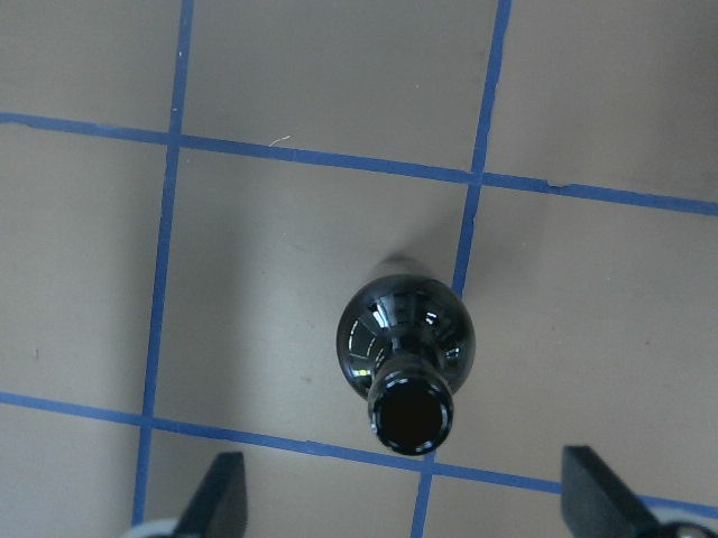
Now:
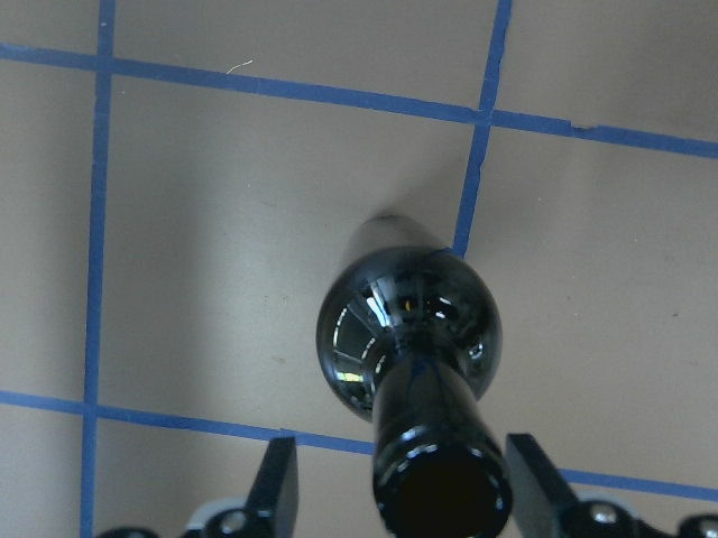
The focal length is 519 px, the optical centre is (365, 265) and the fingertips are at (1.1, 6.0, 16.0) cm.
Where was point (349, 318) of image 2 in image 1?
[359, 328]
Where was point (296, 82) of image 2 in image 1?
[324, 152]
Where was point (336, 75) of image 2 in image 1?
[356, 147]
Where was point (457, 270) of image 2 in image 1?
[442, 293]
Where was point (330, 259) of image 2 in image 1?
[350, 293]
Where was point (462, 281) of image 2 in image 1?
[446, 302]
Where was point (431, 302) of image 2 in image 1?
[420, 314]
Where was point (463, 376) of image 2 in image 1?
[440, 368]
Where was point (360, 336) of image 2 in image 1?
[366, 339]
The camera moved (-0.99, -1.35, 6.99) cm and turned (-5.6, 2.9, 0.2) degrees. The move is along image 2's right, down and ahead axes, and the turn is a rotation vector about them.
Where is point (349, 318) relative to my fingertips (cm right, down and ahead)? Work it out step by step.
Same point in image 1: (359, 328)
Lens distortion: small
With the camera's turn undone = (359, 328) rotated by (5.6, -2.9, -0.2) degrees = (333, 277)
Shift in y = 277 - 318 = -41 px
Pixels from centre = 277 - 265 = 12 px
Depth = (focal length · move down - pixels from centre · move ahead) / shift = (519 · (-1.35) - 12 · 6.99) / (-41) = (-700.65 - 83.88) / (-41) = -784.53 / (-41) = 19.1 cm
Right of the camera = (x - centre x) · depth / focal length = (349 - 365) · 19.1 / 519 = -0.6 cm
Down from the camera = (y - centre y) · depth / focal length = (318 - 265) · 19.1 / 519 = 2.0 cm
Offset = (right, down, depth) - fingertips = (-0.6, 2.0, 19.1) - (1.1, 6.0, 16.0) = (-1.7, -4.0, 3.1) cm
Between the fingers? no
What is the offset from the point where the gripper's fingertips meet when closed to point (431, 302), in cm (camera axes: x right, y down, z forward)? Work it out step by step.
Same point in image 1: (420, 314)
Lens distortion: small
With the camera's turn undone = (420, 314) rotated by (5.6, -2.9, -0.2) degrees = (393, 263)
Shift in y = 263 - 302 = -39 px
Pixels from centre = 263 - 265 = -2 px
Depth = (focal length · move down - pixels from centre · move ahead) / shift = (519 · (-1.35) - (-2) · 6.99) / (-39) = (-700.65 - (-13.98)) / (-39) = -686.67 / (-39) = 17.6 cm
Right of the camera = (x - centre x) · depth / focal length = (431 - 365) · 17.6 / 519 = 2.2 cm
Down from the camera = (y - centre y) · depth / focal length = (302 - 265) · 17.6 / 519 = 1.3 cm
Offset = (right, down, depth) - fingertips = (2.2, 1.3, 17.6) - (1.1, 6.0, 16.0) = (1.1, -4.7, 1.6) cm
Between the fingers? no
